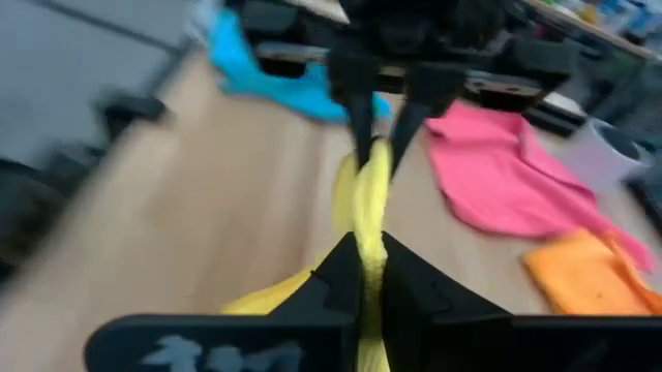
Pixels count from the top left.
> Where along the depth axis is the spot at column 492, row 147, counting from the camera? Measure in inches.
The depth is 19.2 inches.
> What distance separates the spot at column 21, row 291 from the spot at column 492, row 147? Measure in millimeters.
~525 millimeters
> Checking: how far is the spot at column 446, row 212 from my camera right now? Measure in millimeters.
I'd estimate 383 millimeters.
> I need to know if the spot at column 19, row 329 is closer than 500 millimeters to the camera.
yes
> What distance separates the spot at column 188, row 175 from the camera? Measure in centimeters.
Approximately 30.1 centimeters.
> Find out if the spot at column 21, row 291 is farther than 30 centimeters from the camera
no
